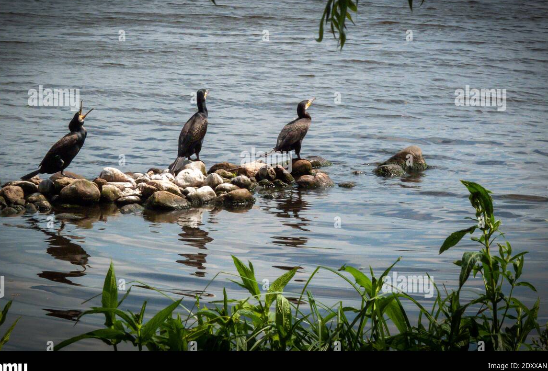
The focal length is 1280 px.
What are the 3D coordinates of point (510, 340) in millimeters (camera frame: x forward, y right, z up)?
(5504, 1012, -662)

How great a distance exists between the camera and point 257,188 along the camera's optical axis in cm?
1647

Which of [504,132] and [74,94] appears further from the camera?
[74,94]

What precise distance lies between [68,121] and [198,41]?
18.5m

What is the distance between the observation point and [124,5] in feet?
177

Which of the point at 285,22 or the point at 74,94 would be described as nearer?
the point at 74,94

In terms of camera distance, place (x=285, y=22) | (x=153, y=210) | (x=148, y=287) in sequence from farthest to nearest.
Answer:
(x=285, y=22), (x=153, y=210), (x=148, y=287)

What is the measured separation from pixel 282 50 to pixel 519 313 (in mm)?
36236

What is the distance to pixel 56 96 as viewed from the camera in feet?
95.4

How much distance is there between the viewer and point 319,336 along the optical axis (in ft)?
17.3

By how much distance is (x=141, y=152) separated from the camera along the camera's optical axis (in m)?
20.1

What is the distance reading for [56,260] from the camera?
1055 centimetres

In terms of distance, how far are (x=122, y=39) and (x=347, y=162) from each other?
23.3 m

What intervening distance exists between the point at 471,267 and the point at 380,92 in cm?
2676

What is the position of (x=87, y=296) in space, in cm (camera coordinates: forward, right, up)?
(891, -129, -77)

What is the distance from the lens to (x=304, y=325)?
286 inches

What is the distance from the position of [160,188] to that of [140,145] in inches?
247

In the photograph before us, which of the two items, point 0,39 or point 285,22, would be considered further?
point 285,22

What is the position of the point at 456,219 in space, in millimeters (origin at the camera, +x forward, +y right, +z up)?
(13692, 1942, -368)

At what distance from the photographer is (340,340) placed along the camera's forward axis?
5.46 metres

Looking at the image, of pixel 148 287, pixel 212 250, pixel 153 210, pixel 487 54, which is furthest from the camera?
pixel 487 54

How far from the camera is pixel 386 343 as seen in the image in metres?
5.46

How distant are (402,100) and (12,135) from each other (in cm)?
1063
